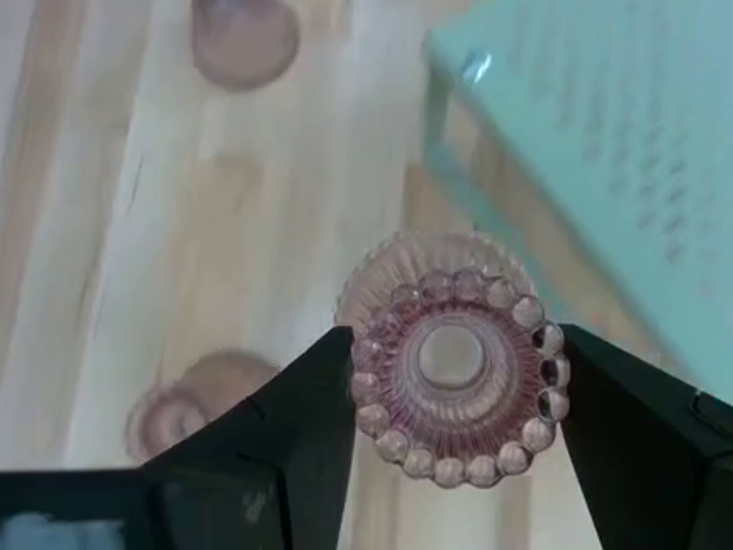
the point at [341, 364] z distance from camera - 3.5 in
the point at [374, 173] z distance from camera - 13.8 in
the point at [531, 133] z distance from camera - 8.1 in
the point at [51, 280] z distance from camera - 13.8 in
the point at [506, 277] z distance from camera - 3.8 in
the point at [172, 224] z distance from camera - 13.9 in
